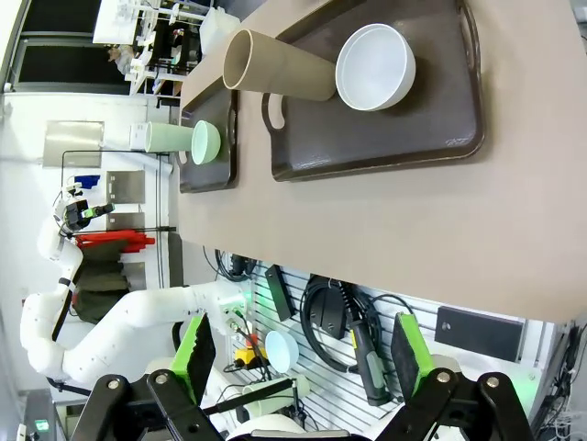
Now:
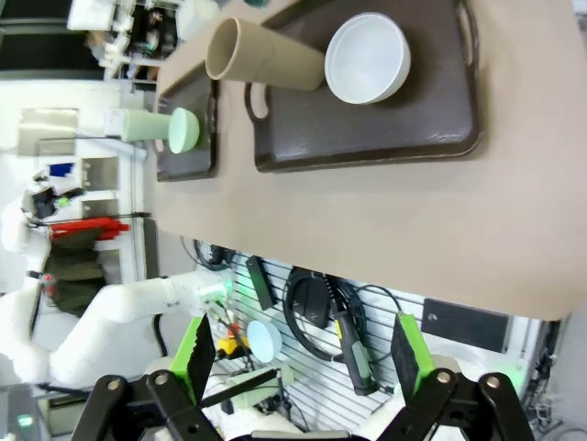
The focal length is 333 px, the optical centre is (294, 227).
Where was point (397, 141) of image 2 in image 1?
[406, 147]
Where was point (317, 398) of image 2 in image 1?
[331, 409]
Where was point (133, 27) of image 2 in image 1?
[155, 41]
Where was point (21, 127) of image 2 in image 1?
[46, 138]
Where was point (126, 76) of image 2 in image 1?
[151, 91]
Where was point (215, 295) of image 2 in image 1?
[234, 305]
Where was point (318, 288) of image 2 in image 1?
[335, 298]
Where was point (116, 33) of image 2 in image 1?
[140, 48]
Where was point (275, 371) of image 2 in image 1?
[291, 381]
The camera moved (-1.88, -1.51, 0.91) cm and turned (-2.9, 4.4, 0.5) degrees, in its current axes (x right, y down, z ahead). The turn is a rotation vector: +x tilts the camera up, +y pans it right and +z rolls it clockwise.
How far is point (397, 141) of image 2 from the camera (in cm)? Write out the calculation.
Match in image 1: (406, 147)
Lens distortion: too large to triangulate
Depth ≈ 38.6 cm
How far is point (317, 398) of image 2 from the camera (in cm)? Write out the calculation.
Match in image 1: (331, 409)
Lens distortion: too large to triangulate
Depth ≈ 76.3 cm
